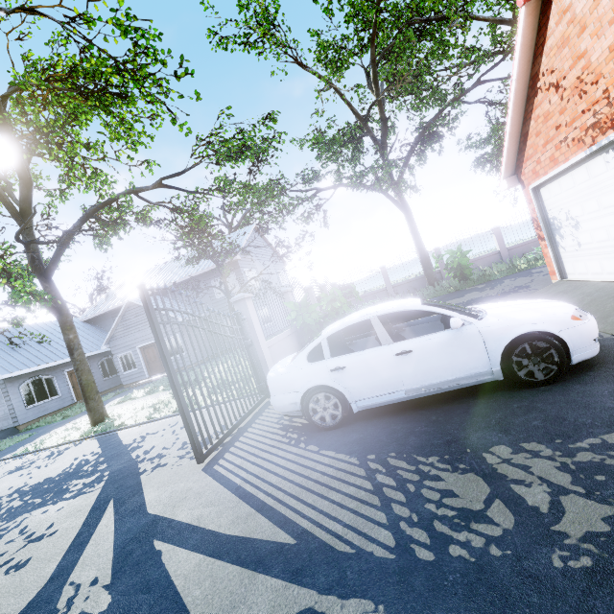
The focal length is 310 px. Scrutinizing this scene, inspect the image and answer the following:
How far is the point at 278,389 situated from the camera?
4.67 metres

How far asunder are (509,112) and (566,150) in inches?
69.0

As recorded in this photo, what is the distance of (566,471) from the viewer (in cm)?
238

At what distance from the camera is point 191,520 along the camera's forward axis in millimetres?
3398

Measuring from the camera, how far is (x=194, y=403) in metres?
9.62

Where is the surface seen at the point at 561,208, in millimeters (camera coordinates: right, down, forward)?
(5912, -2282, 7125)

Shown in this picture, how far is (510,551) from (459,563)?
1.07 ft

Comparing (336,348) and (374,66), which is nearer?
(336,348)

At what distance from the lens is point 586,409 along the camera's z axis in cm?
304

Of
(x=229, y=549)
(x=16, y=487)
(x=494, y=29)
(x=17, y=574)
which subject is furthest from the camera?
(x=494, y=29)

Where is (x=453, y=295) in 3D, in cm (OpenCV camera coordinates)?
(699, -57, 1467)

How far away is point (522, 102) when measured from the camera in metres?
6.93

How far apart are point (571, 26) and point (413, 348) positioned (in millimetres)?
6110

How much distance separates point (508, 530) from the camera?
2061 mm

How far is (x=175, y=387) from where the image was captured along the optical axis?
466cm

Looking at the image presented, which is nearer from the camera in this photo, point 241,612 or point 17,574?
point 241,612

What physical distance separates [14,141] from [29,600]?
38.9ft

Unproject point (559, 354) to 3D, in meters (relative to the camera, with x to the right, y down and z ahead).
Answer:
(2.99, 0.56, 3.63)

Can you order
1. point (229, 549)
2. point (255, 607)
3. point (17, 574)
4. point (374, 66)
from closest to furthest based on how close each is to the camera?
point (255, 607) < point (229, 549) < point (17, 574) < point (374, 66)

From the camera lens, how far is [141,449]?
22.0 feet

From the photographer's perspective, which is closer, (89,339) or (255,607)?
(255,607)

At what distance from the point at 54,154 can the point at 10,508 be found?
923 cm

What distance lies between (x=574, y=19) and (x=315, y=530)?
8.24 meters
